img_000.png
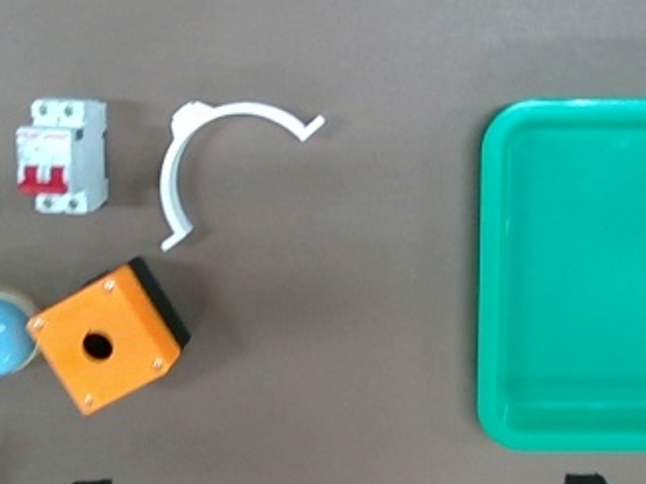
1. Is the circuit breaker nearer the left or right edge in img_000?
left
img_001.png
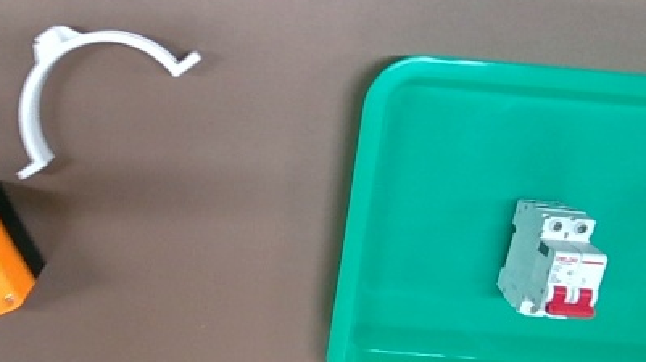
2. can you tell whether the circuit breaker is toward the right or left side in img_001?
right
